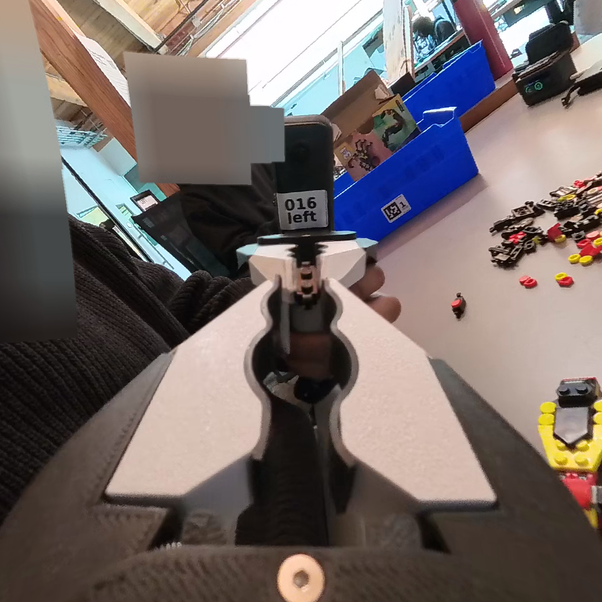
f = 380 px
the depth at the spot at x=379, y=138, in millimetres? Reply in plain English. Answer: I'd say 685 mm.
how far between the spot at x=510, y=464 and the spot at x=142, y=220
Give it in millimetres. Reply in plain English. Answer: I get 1617 mm.
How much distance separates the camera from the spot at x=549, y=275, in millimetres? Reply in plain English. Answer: It's about 305 mm away.
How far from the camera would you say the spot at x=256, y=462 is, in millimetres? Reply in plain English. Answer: About 69 mm from the camera.
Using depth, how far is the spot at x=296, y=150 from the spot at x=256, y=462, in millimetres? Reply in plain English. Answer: It comes to 249 mm.
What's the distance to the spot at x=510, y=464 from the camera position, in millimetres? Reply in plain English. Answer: The depth is 68 mm.
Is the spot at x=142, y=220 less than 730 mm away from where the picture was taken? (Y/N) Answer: N
